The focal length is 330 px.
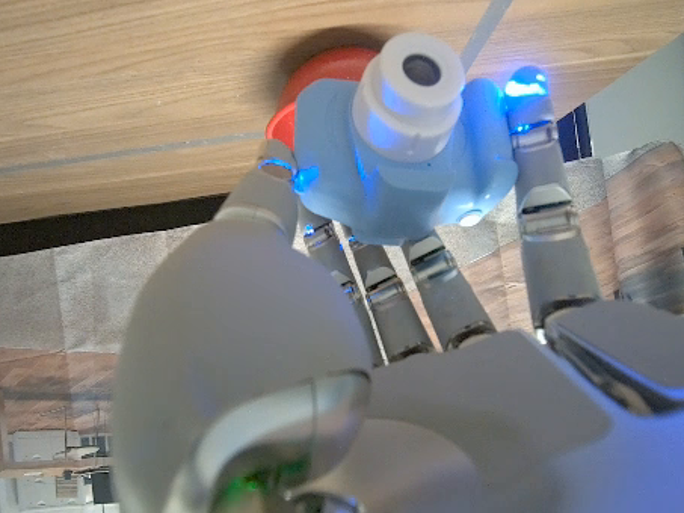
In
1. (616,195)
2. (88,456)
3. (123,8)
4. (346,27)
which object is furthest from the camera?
(616,195)

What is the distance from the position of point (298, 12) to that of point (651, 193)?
29.32 inches

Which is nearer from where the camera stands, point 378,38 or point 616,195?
point 378,38

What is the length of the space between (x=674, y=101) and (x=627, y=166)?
1.24 metres

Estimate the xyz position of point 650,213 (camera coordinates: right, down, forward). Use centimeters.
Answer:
(58.4, -7.4, 67.0)

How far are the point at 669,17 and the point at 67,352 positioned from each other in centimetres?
98.7

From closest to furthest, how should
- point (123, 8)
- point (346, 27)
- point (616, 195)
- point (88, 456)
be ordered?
point (123, 8) < point (346, 27) < point (88, 456) < point (616, 195)

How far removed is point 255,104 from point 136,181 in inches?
12.28

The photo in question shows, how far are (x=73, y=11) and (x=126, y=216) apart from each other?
0.54 metres

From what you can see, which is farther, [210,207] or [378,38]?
[210,207]

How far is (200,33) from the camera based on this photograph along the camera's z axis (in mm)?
266

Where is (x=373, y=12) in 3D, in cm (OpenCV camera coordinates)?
(2.4, -17.6, 27.2)

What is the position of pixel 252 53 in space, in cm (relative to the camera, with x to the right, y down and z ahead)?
(-7.9, -16.3, 29.5)

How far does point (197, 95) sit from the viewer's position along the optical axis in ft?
1.13

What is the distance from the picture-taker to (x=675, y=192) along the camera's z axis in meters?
0.65

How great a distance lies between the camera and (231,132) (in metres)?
0.43

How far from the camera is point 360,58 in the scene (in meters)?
0.28

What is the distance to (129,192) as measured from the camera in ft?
1.99

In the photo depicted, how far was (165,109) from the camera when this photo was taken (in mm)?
362

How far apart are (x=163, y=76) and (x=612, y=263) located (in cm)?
74.9

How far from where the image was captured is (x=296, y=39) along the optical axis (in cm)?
28.9

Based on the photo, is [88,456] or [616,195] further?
[616,195]

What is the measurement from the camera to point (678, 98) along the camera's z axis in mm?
1502
